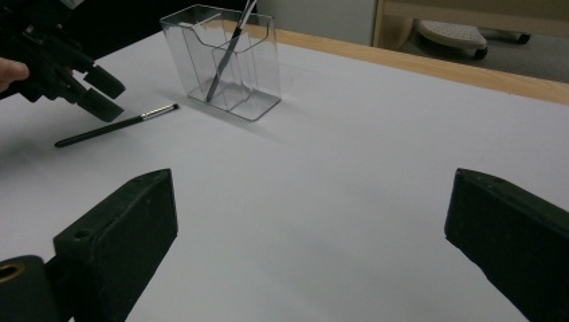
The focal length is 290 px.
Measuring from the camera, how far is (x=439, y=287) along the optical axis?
0.194 meters

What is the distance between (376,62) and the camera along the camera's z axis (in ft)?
1.516

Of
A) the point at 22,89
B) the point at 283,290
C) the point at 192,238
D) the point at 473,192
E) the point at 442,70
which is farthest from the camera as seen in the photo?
the point at 442,70

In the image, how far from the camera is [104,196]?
27.7 cm

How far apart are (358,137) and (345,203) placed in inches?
3.52

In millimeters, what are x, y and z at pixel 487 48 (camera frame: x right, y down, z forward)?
(1173, -643, 1665)

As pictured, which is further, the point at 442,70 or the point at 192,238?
the point at 442,70

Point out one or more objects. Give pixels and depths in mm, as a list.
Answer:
- brush (118,125): 359 mm

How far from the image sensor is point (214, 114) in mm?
363

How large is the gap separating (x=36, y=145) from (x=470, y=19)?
1469 millimetres

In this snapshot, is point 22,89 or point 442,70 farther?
point 442,70

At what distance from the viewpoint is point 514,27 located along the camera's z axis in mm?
1128

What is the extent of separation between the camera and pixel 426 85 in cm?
37.2

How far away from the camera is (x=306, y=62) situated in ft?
1.455

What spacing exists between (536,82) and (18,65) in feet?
1.953

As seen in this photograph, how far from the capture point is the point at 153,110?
0.377m

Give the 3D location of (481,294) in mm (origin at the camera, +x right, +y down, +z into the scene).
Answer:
(129, 87, 189)
